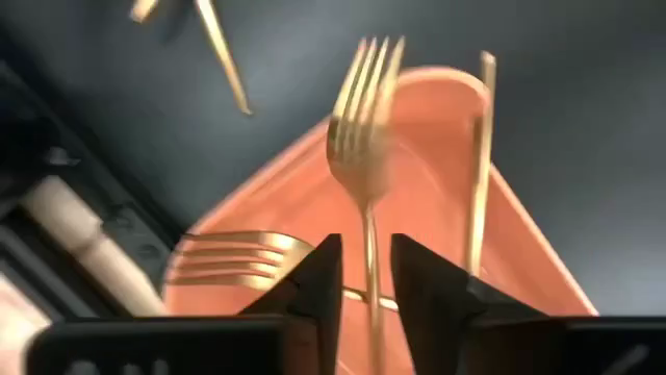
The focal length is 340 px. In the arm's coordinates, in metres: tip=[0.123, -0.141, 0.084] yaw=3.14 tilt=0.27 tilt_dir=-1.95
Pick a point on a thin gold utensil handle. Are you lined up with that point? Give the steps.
Thin gold utensil handle: at (244, 105)
Where the gripper would land: (338, 209)
Offset right in the picture ≈ -0.053 m
Offset up in the picture ≈ 0.059 m
Picture right, in the arm's axes = (cos(yaw), sin(yaw)) = (cos(3.14), sin(3.14)) = (-1.000, 0.002)
Picture up, in the arm's axes = (-sin(yaw), cos(yaw)) = (-0.002, -1.000)
Move = offset right × picture right + offset up × picture up = -0.053 × (-1.000, 0.002) + 0.059 × (-0.002, -1.000) = (0.053, -0.059) m
New position = tip + move = (0.123, -0.141) + (0.053, -0.059) = (0.176, -0.200) m
Distance to move = √(0.053² + (-0.059)²) = 0.079 m
Lined up (within 0.02 m)? 0.079 ≥ 0.02, so no
